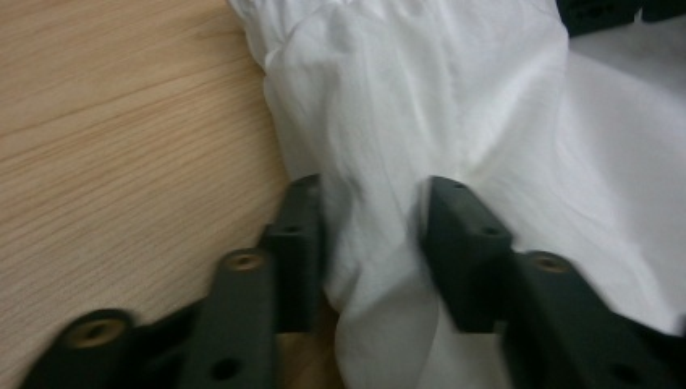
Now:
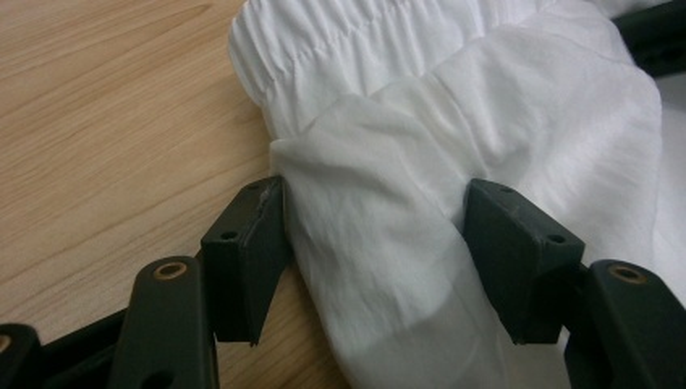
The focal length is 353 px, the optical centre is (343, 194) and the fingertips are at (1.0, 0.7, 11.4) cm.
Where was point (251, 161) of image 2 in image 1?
[212, 69]
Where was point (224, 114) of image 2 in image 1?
[186, 29]
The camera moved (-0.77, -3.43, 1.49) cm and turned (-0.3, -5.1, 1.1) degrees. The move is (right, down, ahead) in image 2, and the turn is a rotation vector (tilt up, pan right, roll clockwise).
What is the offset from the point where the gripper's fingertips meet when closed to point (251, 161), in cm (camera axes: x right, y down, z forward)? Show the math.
Same point in image 1: (212, 69)
Lens distortion: small
Without the rotation = (212, 69) rotated by (0.3, 5.1, -1.1) degrees = (244, 73)
Parallax in y = 73 - 161 = -88 px
Pixels from centre = 73 - 194 = -121 px
Depth = (focal length * move down - pixels from centre * move ahead) / parallax = (353 * (-3.43) - (-121) * 1.49) / (-88) = (-1210.79 - (-180.29)) / (-88) = -1030.5 / (-88) = 11.7 cm
Right of the camera = (x - centre x) * depth / focal length = (251 - 343) * 11.7 / 353 = -3.0 cm
Down from the camera = (y - centre y) * depth / focal length = (161 - 194) * 11.7 / 353 = -1.1 cm
Offset = (right, down, depth) - fingertips = (-3.0, -1.1, 11.7) - (1.0, 0.7, 11.4) = (-4.0, -1.8, 0.3) cm
Between the fingers? maybe
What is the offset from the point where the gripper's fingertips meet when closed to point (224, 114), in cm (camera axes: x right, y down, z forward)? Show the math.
Same point in image 1: (186, 29)
Lens distortion: small
Without the rotation = (186, 29) rotated by (0.3, 5.1, -1.1) degrees = (219, 35)
Parallax in y = 35 - 114 = -79 px
Pixels from centre = 35 - 194 = -159 px
Depth = (focal length * move down - pixels from centre * move ahead) / parallax = (353 * (-3.43) - (-159) * 1.49) / (-79) = (-1210.79 - (-236.91)) / (-79) = -973.88 / (-79) = 12.3 cm
Right of the camera = (x - centre x) * depth / focal length = (224 - 343) * 12.3 / 353 = -4.1 cm
Down from the camera = (y - centre y) * depth / focal length = (114 - 194) * 12.3 / 353 = -2.8 cm
Offset = (right, down, depth) - fingertips = (-4.1, -2.8, 12.3) - (1.0, 0.7, 11.4) = (-5.1, -3.5, 0.9) cm
Between the fingers? no
